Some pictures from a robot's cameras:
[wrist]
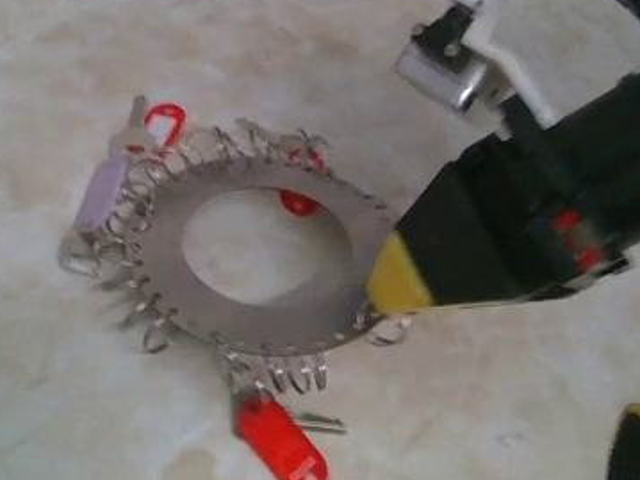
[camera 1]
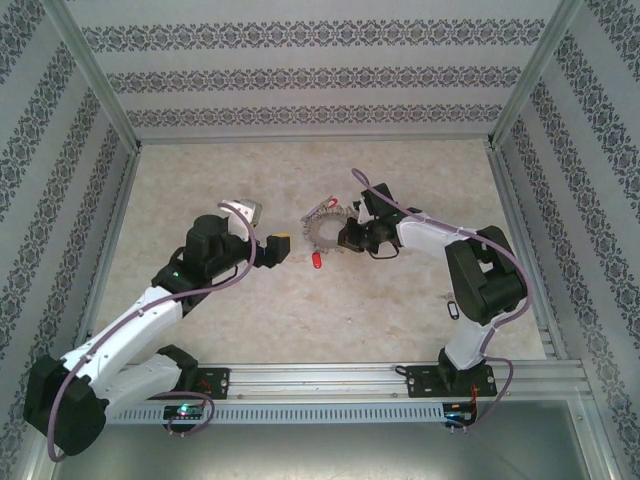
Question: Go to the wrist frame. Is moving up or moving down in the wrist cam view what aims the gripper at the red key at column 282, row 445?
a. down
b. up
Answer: a. down

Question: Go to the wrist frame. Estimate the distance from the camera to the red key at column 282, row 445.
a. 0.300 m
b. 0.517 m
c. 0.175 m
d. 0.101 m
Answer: a. 0.300 m

